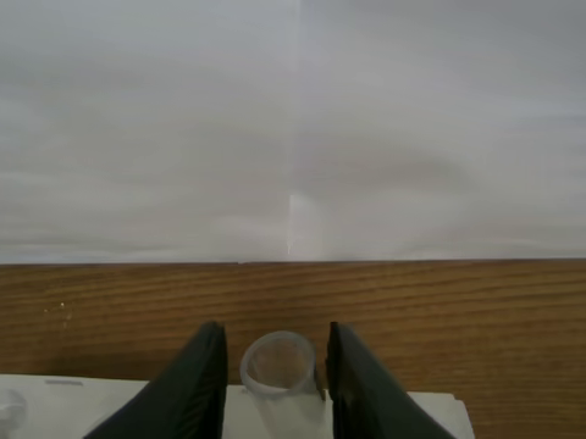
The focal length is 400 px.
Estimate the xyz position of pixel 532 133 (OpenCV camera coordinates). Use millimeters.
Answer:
(142, -51, 242)

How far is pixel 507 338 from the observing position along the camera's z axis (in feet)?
0.812

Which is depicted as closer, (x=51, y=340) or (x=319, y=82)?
(x=319, y=82)

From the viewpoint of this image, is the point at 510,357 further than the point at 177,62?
Yes

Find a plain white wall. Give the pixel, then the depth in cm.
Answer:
(277, 122), 22.9 cm

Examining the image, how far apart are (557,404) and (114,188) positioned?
283mm

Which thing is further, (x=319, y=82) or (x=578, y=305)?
(x=578, y=305)

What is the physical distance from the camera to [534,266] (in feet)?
0.975

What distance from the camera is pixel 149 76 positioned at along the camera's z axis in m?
0.209

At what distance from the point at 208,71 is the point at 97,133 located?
0.252ft

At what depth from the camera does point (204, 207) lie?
263 mm

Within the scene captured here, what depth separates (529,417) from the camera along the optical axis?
0.211 m

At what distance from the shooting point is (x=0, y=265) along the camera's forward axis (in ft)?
0.930

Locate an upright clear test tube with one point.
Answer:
[277,364]

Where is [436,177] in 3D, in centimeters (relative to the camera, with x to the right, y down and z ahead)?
(9.1, -2.7, 25.8)

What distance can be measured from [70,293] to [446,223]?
0.263 m

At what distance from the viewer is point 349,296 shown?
10.61 inches

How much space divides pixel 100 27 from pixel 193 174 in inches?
3.65

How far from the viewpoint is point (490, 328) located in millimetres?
253
